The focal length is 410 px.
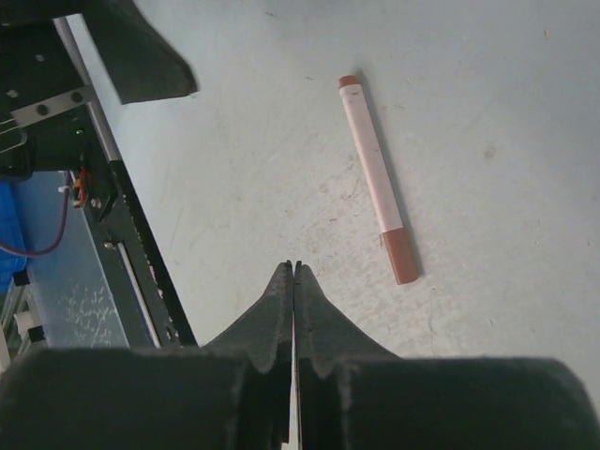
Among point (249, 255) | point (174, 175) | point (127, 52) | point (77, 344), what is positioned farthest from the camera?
point (77, 344)

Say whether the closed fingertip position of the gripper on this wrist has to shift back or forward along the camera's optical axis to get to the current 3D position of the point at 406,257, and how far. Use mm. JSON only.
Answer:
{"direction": "forward", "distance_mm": 75}

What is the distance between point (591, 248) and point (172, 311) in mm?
376

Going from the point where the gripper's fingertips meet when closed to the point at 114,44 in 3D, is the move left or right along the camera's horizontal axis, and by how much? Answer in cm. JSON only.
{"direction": "left", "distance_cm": 9.2}

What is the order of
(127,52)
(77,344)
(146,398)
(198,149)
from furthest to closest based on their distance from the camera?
1. (77,344)
2. (198,149)
3. (127,52)
4. (146,398)

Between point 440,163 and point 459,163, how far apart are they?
1.0cm

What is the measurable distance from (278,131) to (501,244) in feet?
0.535

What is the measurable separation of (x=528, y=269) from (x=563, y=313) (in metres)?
0.024

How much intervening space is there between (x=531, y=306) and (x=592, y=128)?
0.082 m

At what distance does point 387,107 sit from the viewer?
0.742 ft

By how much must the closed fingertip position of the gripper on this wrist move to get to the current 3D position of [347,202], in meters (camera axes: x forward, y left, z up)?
(0.104, -0.032, 0.031)

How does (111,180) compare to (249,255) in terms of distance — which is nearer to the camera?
(249,255)

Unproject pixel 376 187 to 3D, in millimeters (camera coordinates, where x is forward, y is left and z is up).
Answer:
(230, -43, 22)

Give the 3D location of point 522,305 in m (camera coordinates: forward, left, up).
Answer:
(0.190, -0.105, -0.038)

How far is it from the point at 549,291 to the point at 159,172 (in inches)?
13.88

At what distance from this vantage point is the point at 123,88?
0.220 metres

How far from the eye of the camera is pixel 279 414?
5.2 cm

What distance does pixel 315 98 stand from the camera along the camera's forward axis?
26.0 centimetres

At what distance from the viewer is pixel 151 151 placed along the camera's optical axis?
417 mm

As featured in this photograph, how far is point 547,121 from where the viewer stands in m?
0.174

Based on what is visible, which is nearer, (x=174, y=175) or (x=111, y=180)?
(x=174, y=175)

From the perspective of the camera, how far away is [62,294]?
674 millimetres

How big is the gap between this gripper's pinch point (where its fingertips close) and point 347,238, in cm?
11.2

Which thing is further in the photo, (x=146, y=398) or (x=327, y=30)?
(x=327, y=30)

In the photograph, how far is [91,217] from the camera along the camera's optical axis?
0.540m

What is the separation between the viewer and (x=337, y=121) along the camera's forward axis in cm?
25.1

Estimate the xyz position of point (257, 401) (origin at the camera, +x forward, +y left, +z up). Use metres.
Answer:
(0.046, 0.005, -0.020)
